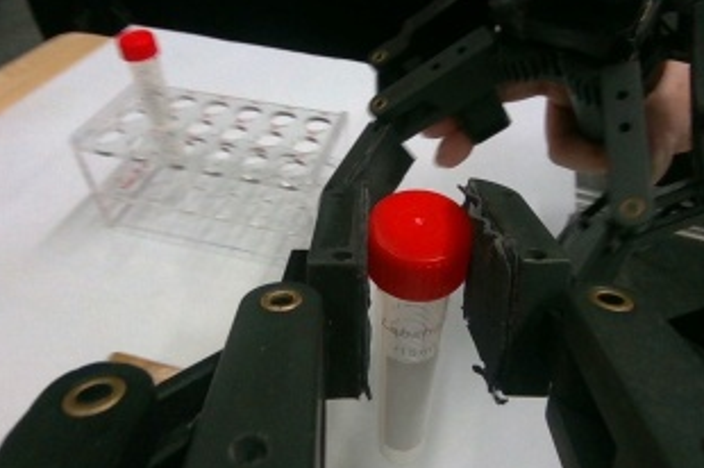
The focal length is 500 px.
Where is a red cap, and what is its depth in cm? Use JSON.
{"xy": [418, 230], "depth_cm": 8.6}
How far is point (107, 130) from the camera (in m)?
0.309
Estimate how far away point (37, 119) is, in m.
0.434
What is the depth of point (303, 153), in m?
0.298
